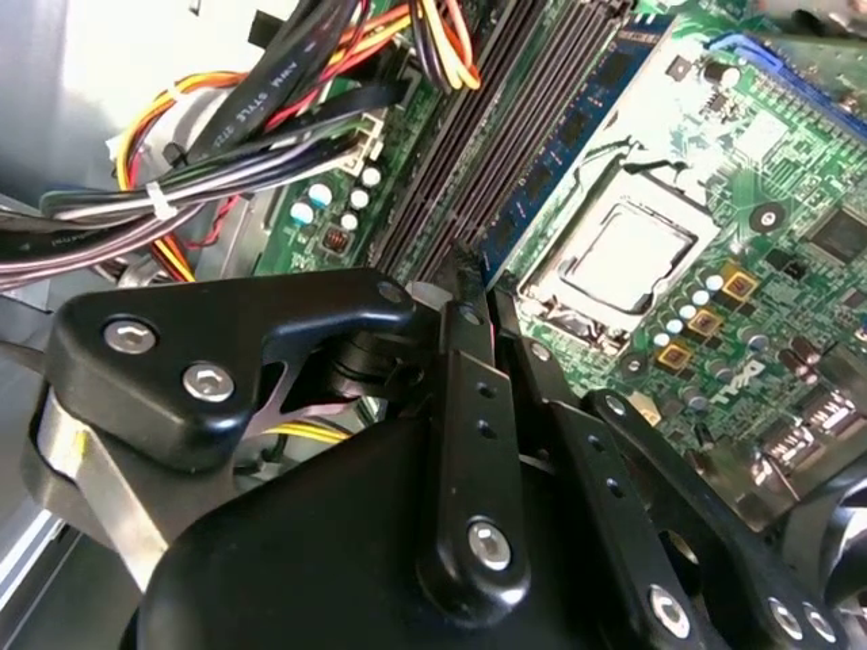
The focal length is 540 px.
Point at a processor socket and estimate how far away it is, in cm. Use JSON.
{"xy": [633, 237], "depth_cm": 19.0}
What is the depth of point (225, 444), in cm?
6.9
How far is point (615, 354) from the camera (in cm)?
21.8
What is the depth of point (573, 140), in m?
0.15
